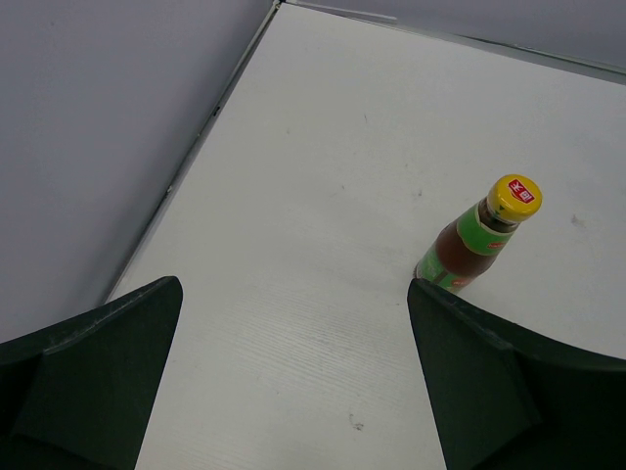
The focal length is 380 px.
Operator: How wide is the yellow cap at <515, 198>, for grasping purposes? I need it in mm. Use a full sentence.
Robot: Edge to edge, the yellow cap at <515, 198> spans 32 mm.
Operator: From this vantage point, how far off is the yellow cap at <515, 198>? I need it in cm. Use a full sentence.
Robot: The yellow cap at <515, 198> lies at roughly 24.9 cm from the camera.
